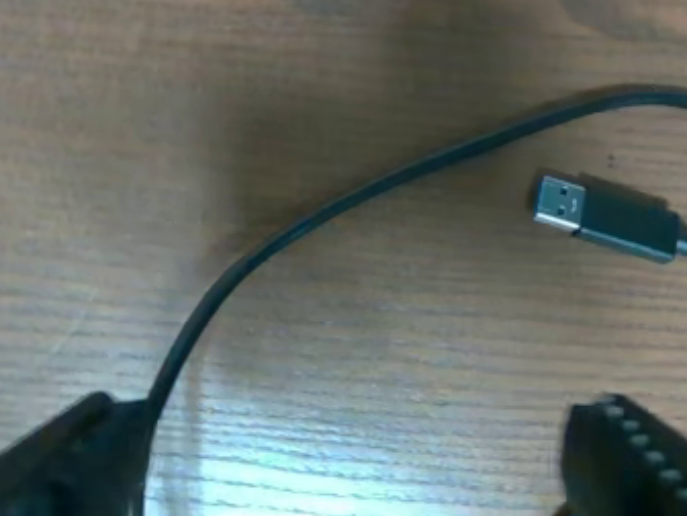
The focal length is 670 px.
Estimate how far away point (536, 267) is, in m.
0.18
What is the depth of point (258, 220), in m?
0.18
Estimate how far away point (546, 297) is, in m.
0.18
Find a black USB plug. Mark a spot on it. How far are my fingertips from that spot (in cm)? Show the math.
Where the fingertips would meet: pixel (351, 434), depth: about 9.5 cm
Black USB plug: pixel (610, 216), depth: about 18.3 cm
Ahead = object depth - fingertip depth = 18.3 - 9.5 = 8.8 cm
Right of the fingertips: about 7.0 cm
Down from the fingertips: about -2.9 cm
Distance = sqrt(ahead^2 + right^2 + down^2) = sqrt(8.8^2 + 7.0^2 + (-2.9)^2) = 11.6 cm
